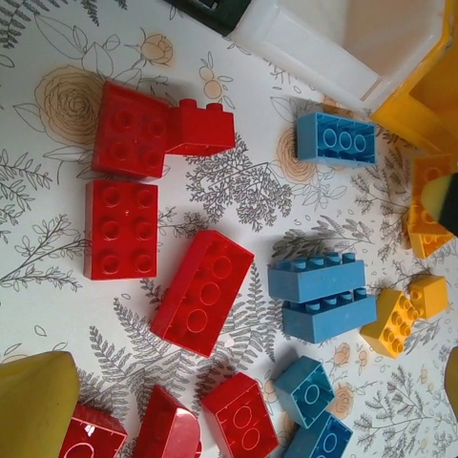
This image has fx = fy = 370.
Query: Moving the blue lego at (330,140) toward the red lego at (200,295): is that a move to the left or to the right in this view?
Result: left
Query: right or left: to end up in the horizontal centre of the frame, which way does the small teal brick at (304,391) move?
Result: left
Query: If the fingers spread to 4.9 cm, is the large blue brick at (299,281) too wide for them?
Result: no
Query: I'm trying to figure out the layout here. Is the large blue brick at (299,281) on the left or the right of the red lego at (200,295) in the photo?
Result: right
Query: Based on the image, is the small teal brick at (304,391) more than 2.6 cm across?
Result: yes
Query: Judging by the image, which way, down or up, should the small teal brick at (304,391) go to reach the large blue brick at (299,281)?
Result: up
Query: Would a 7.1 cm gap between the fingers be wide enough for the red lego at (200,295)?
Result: yes
